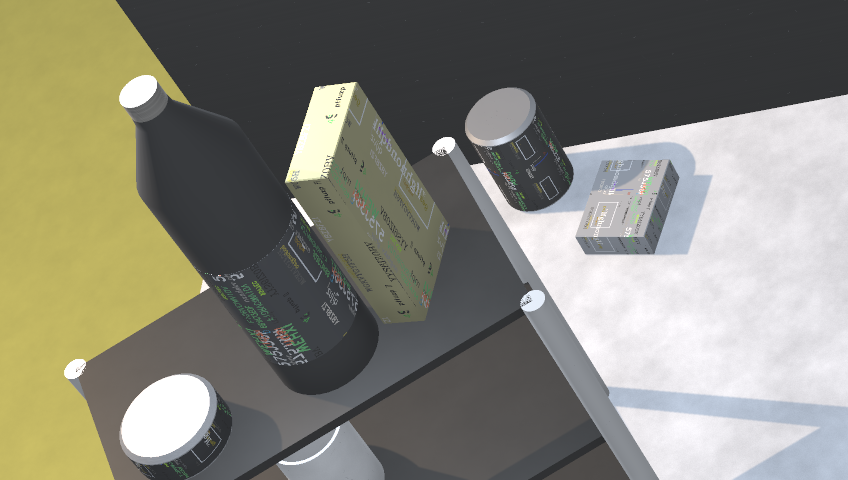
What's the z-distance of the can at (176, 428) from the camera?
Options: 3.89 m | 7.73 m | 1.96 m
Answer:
1.96 m
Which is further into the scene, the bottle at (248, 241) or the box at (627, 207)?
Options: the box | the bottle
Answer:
the box
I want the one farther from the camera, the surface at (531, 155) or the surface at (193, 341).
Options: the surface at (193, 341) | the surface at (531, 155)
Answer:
the surface at (531, 155)
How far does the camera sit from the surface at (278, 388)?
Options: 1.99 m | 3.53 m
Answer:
1.99 m
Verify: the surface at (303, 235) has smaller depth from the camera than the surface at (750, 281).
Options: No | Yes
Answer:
Yes
